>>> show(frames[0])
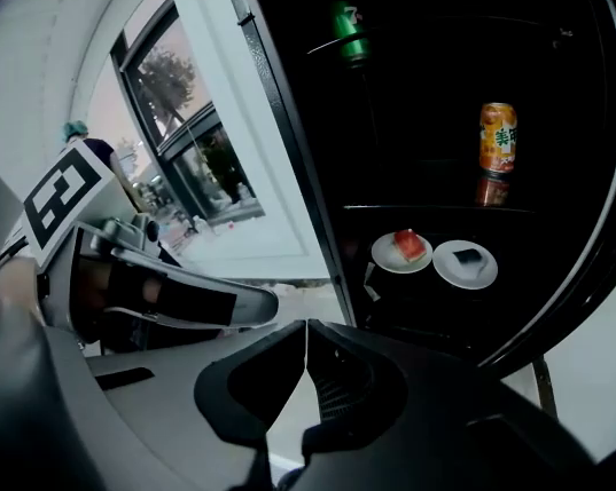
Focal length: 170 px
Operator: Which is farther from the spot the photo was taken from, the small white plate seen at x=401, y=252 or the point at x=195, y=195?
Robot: the point at x=195, y=195
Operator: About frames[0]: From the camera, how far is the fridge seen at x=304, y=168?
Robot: about 19.0 centimetres
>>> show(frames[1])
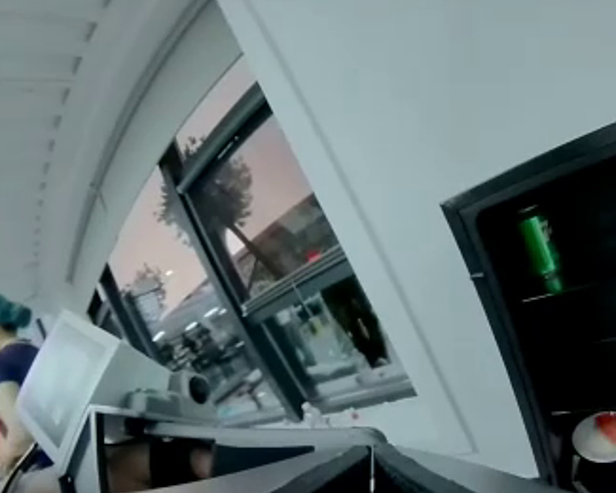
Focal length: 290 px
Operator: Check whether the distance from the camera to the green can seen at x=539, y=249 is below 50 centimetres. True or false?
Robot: true
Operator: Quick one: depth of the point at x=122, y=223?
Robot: about 187.6 centimetres
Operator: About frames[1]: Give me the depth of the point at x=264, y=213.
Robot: about 128.3 centimetres
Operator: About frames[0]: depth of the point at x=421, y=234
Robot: about 40.9 centimetres
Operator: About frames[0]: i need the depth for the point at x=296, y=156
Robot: about 18.4 centimetres
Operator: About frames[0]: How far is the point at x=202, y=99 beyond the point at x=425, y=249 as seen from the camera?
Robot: about 27.5 centimetres
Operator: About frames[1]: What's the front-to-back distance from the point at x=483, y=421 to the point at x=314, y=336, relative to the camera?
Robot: about 64.9 centimetres
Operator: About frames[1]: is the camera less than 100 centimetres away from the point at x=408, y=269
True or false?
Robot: true
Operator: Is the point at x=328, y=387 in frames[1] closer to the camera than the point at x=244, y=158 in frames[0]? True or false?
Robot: false
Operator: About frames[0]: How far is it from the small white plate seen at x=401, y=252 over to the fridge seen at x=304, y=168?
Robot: about 30.1 centimetres
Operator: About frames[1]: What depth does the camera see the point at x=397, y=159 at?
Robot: about 66.1 centimetres
